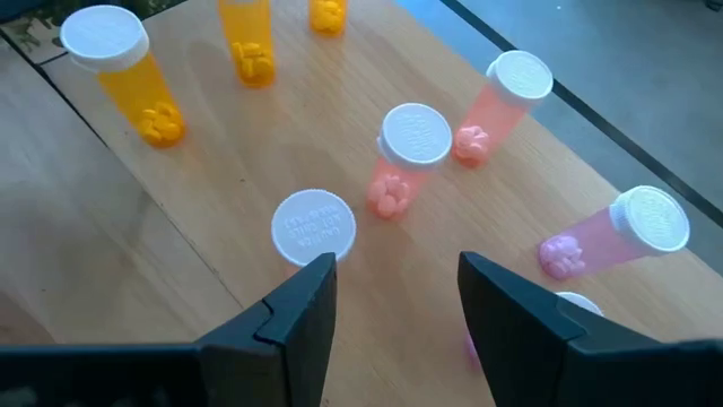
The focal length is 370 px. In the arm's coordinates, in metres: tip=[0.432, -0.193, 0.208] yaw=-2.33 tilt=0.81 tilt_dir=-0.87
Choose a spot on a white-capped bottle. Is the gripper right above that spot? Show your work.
White-capped bottle: pixel (313, 224)
Spot straight below the gripper: (375, 305)
Offset right in the image ≈ -0.028 m
Offset up in the image ≈ 0.013 m
Image right, in the arm's axes = (cos(yaw), sin(yaw)) = (cos(-2.33), sin(-2.33)) = (-0.688, -0.725)
Image up, in the arm's axes = (-sin(yaw), cos(yaw)) = (0.725, -0.688)
Move = offset right * image right + offset up * image up = -0.028 * (-0.688, -0.725) + 0.013 * (0.725, -0.688) = (0.029, 0.011) m
New position = tip + move = (0.432, -0.193) + (0.029, 0.011) = (0.461, -0.182) m
Length of the move = sqrt(0.029^2 + 0.011^2) = 0.031 m
Lined up (within 0.02 m)? 0.031 >= 0.02, so no
